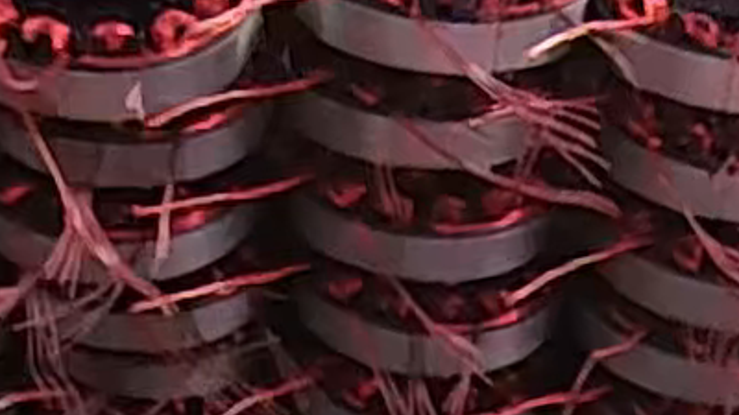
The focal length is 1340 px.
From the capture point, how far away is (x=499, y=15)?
1.202 ft

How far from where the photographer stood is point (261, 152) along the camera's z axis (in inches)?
16.04

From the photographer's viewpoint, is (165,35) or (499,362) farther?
(499,362)

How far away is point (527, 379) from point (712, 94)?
120 millimetres

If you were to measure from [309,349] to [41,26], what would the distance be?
0.447ft

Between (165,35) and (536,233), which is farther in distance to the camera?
(536,233)

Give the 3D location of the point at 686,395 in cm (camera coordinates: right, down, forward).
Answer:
(9.8, 5.8, 41.1)

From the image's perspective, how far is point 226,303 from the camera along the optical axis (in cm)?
41.8

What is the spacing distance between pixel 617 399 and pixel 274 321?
113mm

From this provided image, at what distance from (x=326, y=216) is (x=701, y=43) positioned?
12.4 centimetres

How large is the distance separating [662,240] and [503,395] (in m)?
0.079

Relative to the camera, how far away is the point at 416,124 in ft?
1.251

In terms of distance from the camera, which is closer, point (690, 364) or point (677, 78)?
point (677, 78)

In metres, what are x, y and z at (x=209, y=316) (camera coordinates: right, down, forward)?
(-0.049, 0.033, 0.415)

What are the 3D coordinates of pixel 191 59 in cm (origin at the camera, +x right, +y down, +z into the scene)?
(-4.8, -4.0, 36.6)

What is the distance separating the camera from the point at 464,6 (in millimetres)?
365

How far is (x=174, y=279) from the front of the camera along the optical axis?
0.414m

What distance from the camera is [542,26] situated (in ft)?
1.210

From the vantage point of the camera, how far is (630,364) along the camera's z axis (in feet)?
1.365

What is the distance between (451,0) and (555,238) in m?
0.092

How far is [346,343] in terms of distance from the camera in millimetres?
413
